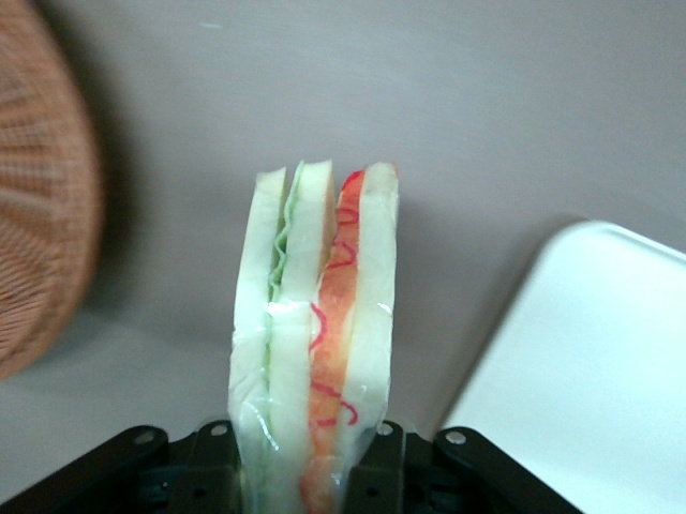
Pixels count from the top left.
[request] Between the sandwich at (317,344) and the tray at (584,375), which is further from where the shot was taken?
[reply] the tray
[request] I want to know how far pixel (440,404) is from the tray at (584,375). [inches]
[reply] 4.0 inches
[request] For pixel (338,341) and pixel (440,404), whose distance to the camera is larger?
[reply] pixel (440,404)
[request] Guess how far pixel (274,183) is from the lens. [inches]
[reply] 5.7 inches
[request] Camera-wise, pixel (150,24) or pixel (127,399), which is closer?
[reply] pixel (150,24)
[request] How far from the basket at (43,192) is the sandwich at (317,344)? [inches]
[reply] 9.9 inches
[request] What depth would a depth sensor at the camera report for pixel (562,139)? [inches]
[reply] 9.9 inches
